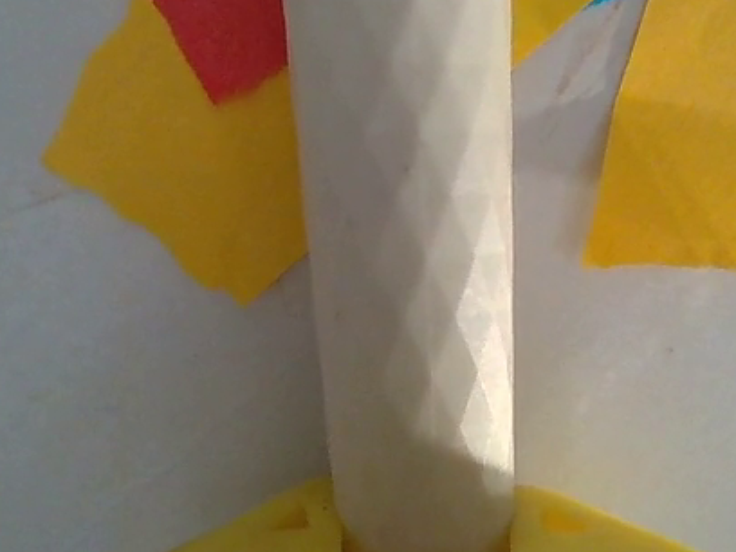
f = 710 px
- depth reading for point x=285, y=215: 86 millimeters
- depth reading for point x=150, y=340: 90 millimeters
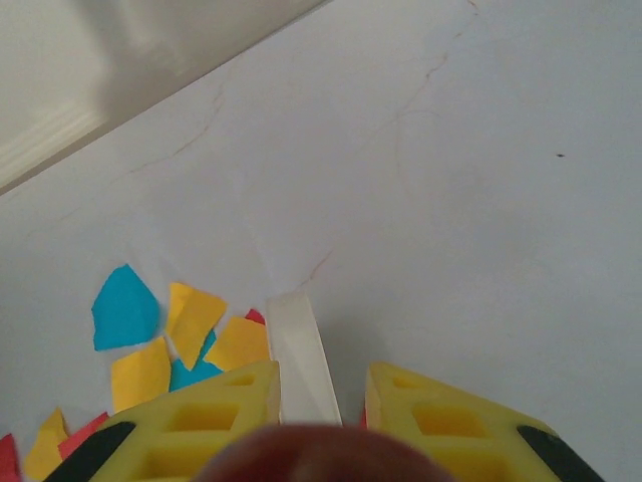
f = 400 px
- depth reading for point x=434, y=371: 223 millimeters
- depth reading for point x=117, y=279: 324 millimeters
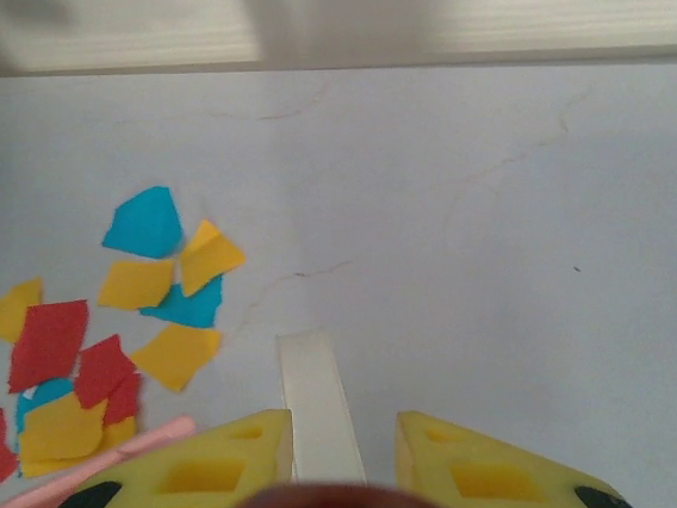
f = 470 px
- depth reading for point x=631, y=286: 313 millimeters
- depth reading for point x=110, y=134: 441 millimeters
